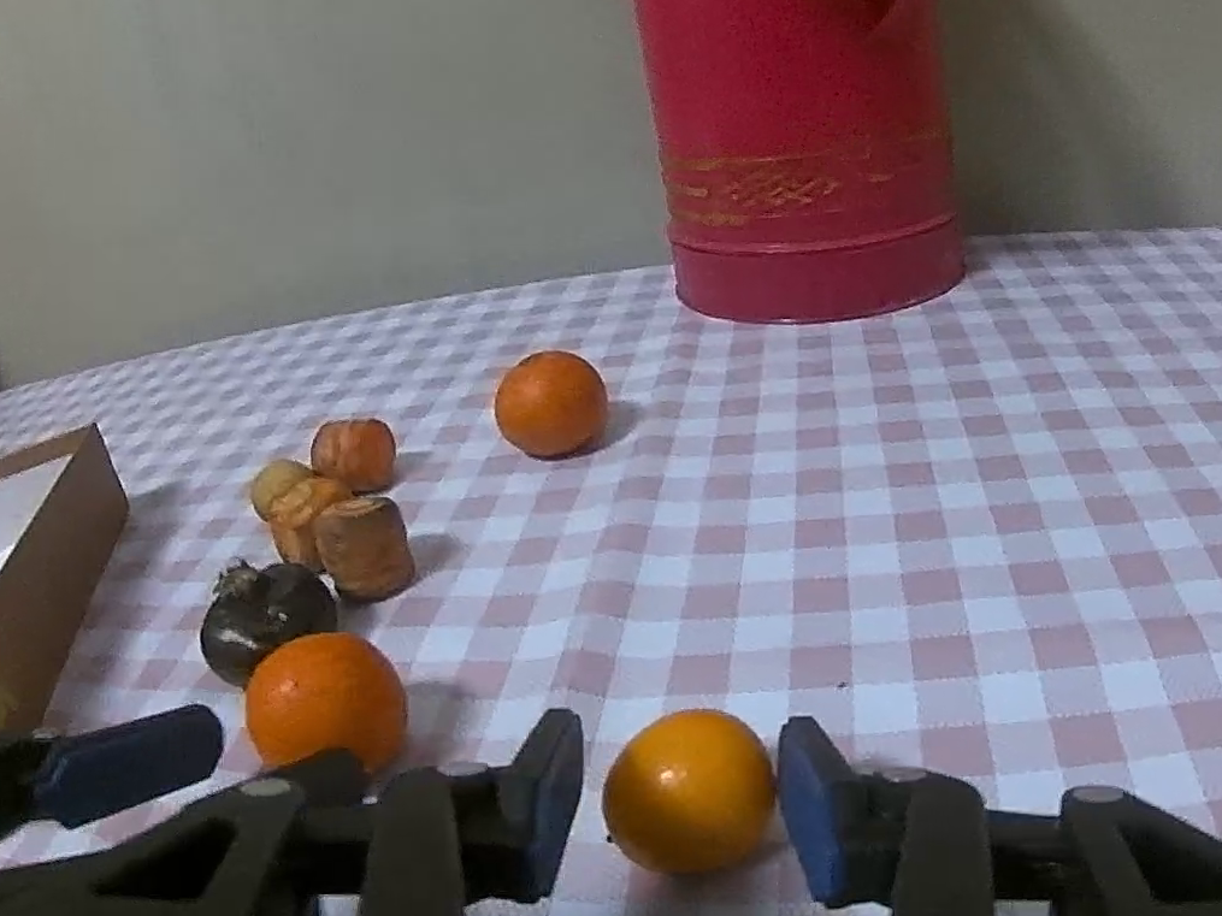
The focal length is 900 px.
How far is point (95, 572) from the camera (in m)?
0.31
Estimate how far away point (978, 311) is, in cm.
38.9
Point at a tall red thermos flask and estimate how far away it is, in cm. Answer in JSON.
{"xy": [803, 219], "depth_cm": 38.3}
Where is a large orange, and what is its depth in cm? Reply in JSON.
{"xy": [549, 405], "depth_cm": 31.7}
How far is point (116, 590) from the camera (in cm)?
30.3
